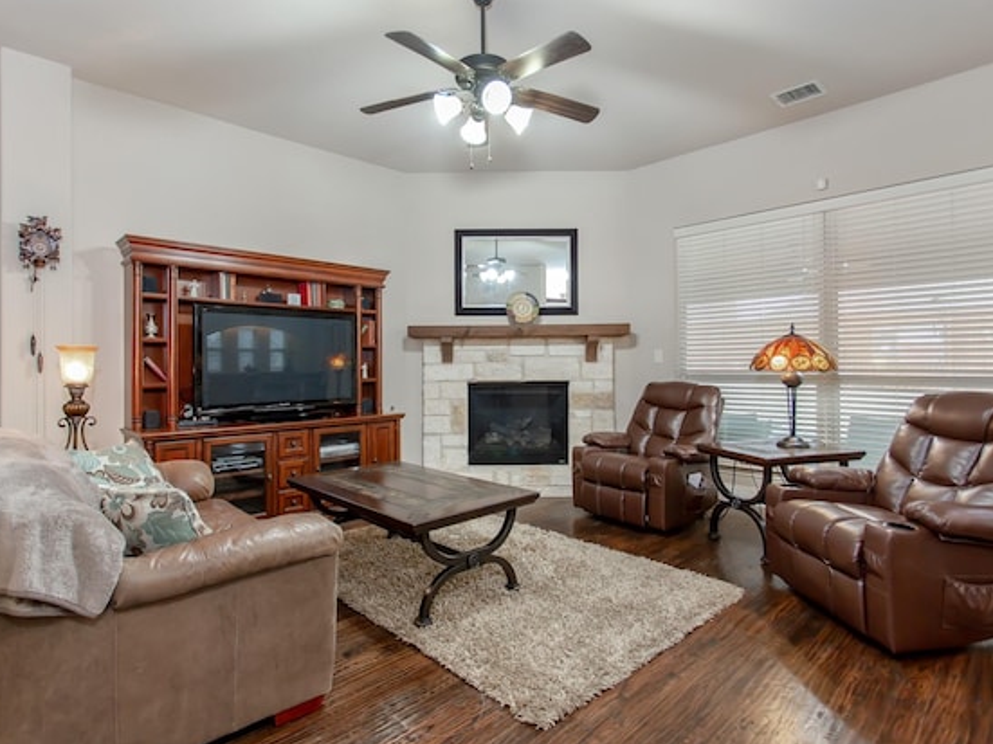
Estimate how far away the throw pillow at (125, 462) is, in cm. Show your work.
Endpoints: (71, 451), (169, 484)
Actual size: about 40.6 cm
Apparent size = sqrt((169 - 71)^2 + (484 - 451)^2) = 103 px
Focal length: about 560 px
Distance = focal length * actual size / apparent size = 560 * 40.6 / 103 = 220.7 cm
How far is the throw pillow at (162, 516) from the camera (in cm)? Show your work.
Endpoints: (102, 513), (199, 513)
Actual size: about 31.0 cm
Apparent size = 199 - 102 = 97 px
Distance = focal length * actual size / apparent size = 560 * 31.0 / 97 = 179.0 cm
